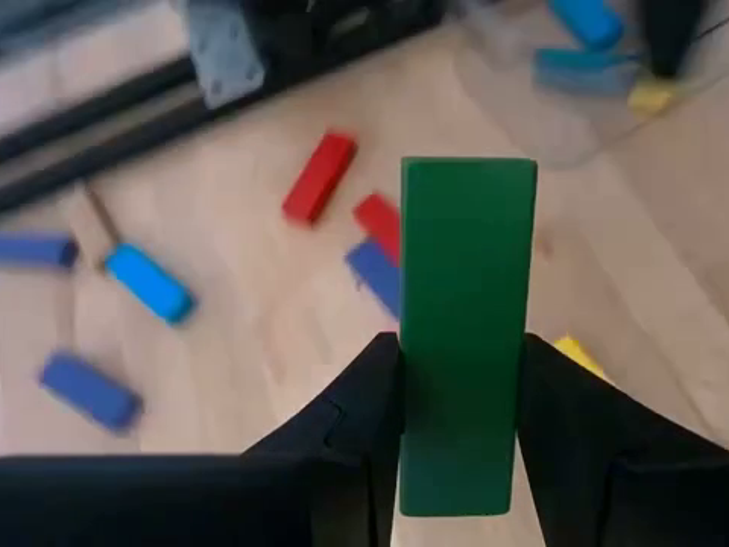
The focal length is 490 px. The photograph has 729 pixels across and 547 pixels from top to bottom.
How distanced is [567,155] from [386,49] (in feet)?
0.602

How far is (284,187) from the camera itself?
39.4 centimetres

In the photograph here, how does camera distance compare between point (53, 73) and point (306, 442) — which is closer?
point (306, 442)

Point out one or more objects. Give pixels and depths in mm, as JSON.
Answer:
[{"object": "rounded light-blue plastic block", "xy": [149, 284], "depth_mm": 372}, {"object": "glossy red plastic brick", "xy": [321, 177], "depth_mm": 373}, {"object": "long green plastic bar", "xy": [463, 318], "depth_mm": 93}, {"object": "pale wooden tabletop", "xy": [713, 304], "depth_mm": 286}]

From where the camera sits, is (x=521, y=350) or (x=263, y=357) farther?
(x=263, y=357)

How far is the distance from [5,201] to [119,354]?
0.598 feet

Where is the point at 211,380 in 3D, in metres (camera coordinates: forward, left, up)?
(0.348, 0.104, -0.074)

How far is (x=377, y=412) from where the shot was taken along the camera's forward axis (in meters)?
0.070

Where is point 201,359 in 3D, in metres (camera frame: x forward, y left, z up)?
(0.356, 0.113, -0.060)

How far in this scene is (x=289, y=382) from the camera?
0.334m

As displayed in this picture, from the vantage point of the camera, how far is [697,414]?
10.50 inches

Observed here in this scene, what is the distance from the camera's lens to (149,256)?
0.399 meters

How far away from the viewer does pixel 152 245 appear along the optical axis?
0.402 m

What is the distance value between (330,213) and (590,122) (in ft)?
0.677

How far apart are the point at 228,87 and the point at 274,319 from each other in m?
0.200

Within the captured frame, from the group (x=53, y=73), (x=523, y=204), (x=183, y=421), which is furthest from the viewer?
(x=53, y=73)

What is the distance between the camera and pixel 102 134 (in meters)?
0.458

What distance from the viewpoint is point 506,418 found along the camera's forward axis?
9.7 centimetres
